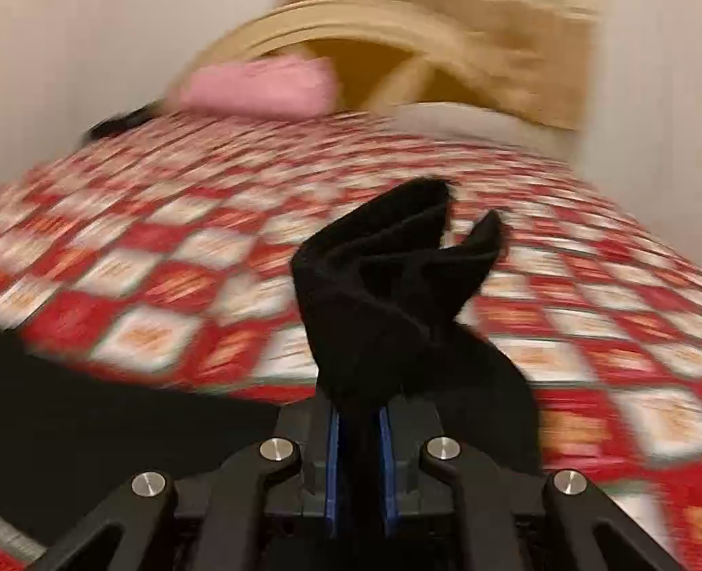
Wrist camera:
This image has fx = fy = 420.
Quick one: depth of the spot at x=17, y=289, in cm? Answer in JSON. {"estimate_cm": 39.2}
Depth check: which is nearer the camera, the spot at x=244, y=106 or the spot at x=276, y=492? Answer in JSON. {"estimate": "spot at x=276, y=492"}
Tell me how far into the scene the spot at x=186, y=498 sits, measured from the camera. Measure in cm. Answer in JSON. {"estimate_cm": 6.5}
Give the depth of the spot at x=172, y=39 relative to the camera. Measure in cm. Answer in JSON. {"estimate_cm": 170.6}
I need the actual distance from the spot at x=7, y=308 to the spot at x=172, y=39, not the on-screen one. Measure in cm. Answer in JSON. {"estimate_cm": 192.2}
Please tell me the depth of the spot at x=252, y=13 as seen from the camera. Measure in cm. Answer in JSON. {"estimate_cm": 164.3}
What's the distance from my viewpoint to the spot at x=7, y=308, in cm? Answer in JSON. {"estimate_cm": 35.7}
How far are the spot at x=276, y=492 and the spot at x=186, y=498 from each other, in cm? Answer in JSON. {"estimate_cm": 1.7}
